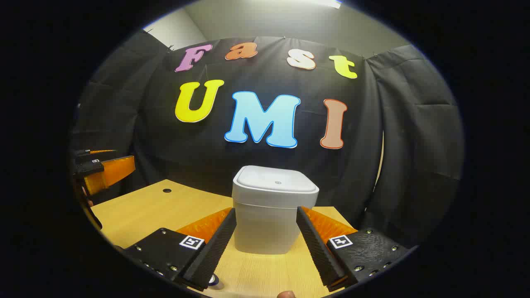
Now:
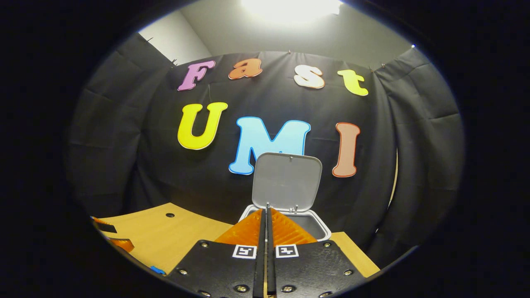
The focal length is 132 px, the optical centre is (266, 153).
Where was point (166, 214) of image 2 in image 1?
[163, 190]
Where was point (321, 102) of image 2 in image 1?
[312, 81]
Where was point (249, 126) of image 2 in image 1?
[243, 99]
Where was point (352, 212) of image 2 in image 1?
[340, 184]
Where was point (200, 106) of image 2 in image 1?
[197, 83]
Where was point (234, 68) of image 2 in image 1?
[231, 50]
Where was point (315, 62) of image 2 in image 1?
[308, 47]
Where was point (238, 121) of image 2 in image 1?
[234, 95]
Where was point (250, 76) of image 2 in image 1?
[245, 57]
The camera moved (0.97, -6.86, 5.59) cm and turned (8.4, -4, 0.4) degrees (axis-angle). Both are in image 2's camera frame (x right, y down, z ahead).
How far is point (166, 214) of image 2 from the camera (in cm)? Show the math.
Same point in image 1: (163, 190)
Lens distortion: too large to triangulate
Estimated depth ≈ 52.4 cm
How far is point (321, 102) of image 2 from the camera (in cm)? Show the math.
Same point in image 1: (312, 81)
Lens distortion: too large to triangulate
Estimated depth ≈ 57.7 cm
